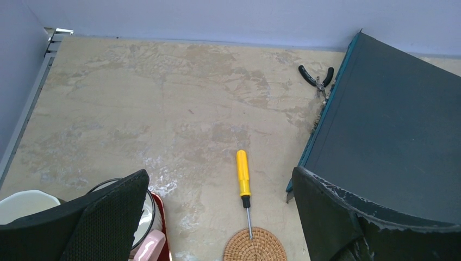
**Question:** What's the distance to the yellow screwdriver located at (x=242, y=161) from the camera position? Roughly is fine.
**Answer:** The yellow screwdriver has a depth from the camera of 40 cm.

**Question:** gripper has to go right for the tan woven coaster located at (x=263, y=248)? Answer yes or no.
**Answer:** Yes.

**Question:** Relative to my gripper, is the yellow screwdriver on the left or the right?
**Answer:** Relative to my fingers, the yellow screwdriver is on my right.

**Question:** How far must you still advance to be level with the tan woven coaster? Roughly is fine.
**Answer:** The axial distance from the jaws to the tan woven coaster is 3 cm.

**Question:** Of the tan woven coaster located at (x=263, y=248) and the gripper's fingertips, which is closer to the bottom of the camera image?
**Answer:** The tan woven coaster located at (x=263, y=248) is closer to the bottom edge than the gripper's fingertips.

